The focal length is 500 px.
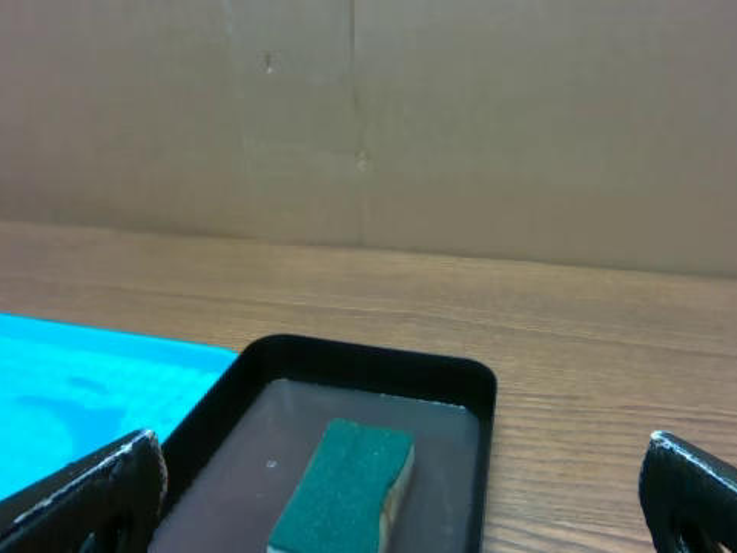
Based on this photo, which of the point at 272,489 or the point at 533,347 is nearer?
the point at 272,489

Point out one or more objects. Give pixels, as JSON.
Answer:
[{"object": "sponge", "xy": [350, 480]}]

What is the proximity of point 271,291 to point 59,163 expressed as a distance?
410mm

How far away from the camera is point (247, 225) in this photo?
68.5cm

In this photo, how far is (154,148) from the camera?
66.5 cm

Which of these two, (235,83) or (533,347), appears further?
(235,83)

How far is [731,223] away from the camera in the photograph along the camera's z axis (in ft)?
1.733

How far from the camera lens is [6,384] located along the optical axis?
412mm

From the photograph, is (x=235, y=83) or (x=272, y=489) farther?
(x=235, y=83)

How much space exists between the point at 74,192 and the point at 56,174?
0.112 feet

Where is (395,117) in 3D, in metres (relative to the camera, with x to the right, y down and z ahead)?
(0.031, -0.181, 0.564)

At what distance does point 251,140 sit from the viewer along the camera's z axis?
2.042ft

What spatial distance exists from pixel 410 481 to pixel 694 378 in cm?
25.9

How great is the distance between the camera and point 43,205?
76.9cm

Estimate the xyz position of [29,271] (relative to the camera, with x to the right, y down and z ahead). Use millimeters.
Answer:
(-399, -6, 611)

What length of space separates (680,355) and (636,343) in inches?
1.46

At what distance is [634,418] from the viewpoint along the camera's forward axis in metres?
0.354

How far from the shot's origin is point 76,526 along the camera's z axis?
2.91 inches
